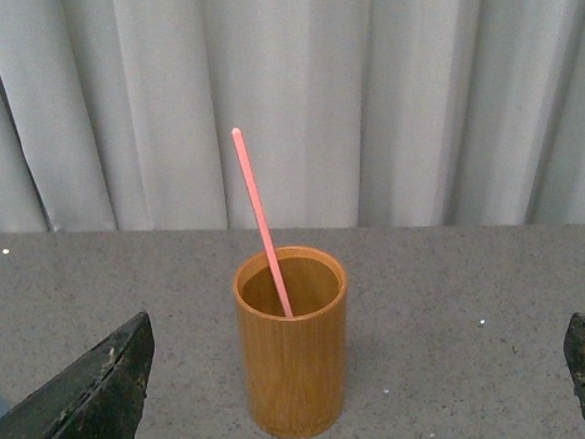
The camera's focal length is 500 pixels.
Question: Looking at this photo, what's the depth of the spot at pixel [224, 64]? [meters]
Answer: Approx. 0.560 m.

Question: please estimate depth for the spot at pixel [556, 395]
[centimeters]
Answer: Approx. 41.3 cm.

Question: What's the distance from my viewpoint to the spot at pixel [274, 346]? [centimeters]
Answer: Approx. 33.3 cm.

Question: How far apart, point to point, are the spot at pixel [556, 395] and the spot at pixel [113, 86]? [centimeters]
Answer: Approx. 54.1 cm.

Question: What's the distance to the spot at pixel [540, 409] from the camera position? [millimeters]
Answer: Approx. 403 mm.

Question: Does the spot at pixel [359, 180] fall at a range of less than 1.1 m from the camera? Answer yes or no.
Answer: Yes.

